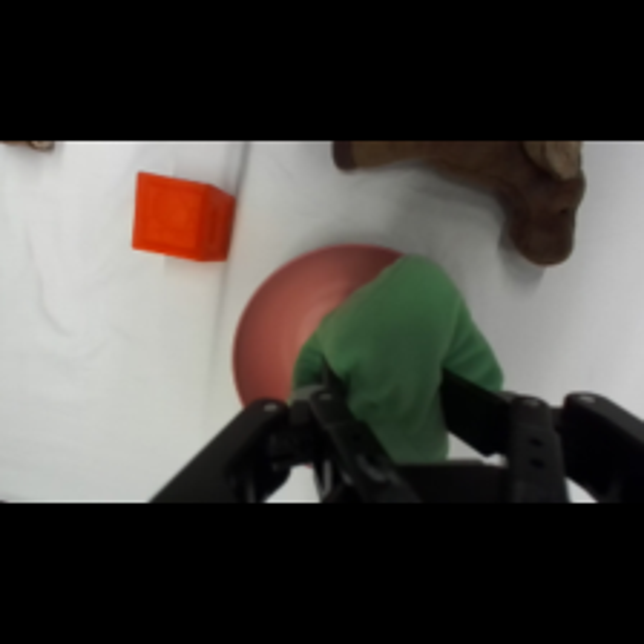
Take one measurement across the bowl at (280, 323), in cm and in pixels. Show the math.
Actual size: about 13.4 cm
Edge pixels: (236, 387), (349, 246)
Size in the image = sqrt((349 - 236)^2 + (387 - 246)^2) = 181 px
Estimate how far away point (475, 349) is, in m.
0.146
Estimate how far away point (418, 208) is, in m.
0.289
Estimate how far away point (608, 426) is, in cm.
10.0
